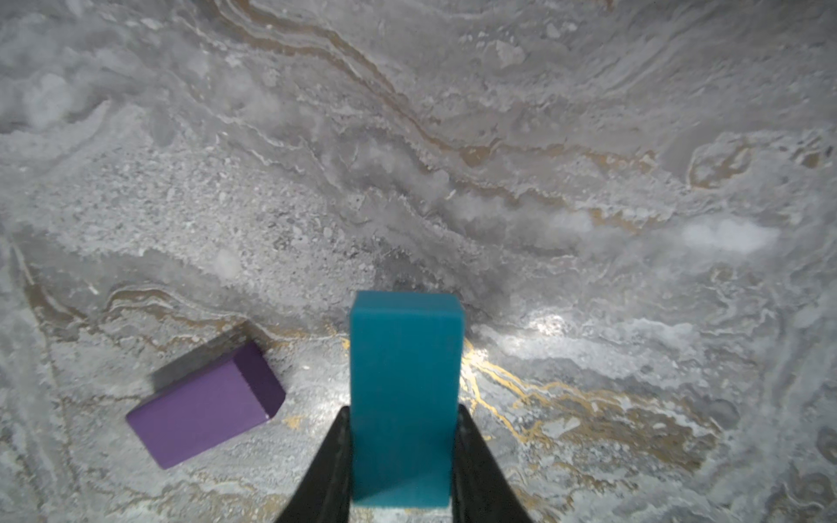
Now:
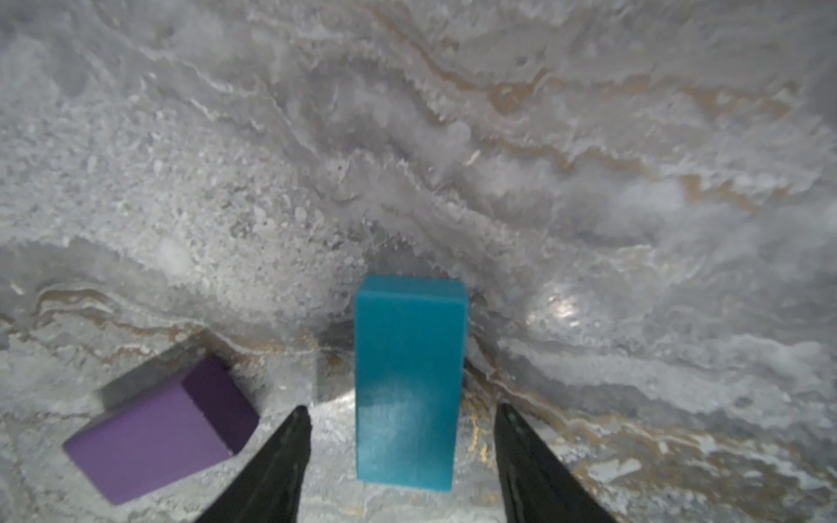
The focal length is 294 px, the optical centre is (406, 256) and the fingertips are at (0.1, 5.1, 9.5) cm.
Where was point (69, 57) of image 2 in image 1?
[163, 119]
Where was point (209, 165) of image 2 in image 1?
[261, 196]
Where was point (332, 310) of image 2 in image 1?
[348, 304]
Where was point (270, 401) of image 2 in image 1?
[296, 379]
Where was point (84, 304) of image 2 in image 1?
[149, 302]
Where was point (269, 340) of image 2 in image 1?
[298, 328]
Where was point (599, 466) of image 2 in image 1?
[549, 424]
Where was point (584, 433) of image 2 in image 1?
[537, 398]
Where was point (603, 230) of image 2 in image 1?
[541, 244]
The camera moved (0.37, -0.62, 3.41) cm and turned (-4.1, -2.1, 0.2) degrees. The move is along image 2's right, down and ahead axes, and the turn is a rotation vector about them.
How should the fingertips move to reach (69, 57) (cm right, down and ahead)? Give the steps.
In image 1: (163, 119)
Lens distortion: small
Without the rotation = (163, 119) rotated by (4.1, 2.1, -0.2) degrees = (172, 98)
Shift in x = 172 - 69 = 103 px
Pixels from centre = 172 - 406 = -234 px
Depth = (focal length * move right - pixels from centre * move ahead) / shift = (294 * 0.37 - (-234) * 3.41) / 103 = (108.78 - (-797.94)) / 103 = 906.72 / 103 = 8.8 cm
Right of the camera: about -10.2 cm
Down from the camera: about -5.6 cm
Offset = (right, down, depth) - fingertips = (-10.2, -5.6, 8.8) - (0.1, 5.1, 9.5) = (-10.3, -10.7, -0.7) cm
Between the fingers? no
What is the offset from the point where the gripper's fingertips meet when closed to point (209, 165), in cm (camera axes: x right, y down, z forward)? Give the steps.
In image 1: (261, 196)
Lens distortion: small
Without the rotation = (261, 196) rotated by (4.1, 2.1, -0.2) degrees = (272, 175)
Shift in x = 272 - 209 = 63 px
Pixels from centre = 272 - 406 = -134 px
Depth = (focal length * move right - pixels from centre * move ahead) / shift = (294 * 0.37 - (-134) * 3.41) / 63 = (108.78 - (-456.94)) / 63 = 565.72 / 63 = 9.0 cm
Right of the camera: about -6.0 cm
Down from the camera: about -2.6 cm
Offset = (right, down, depth) - fingertips = (-6.0, -2.6, 9.0) - (0.1, 5.1, 9.5) = (-6.1, -7.7, -0.5) cm
Between the fingers? no
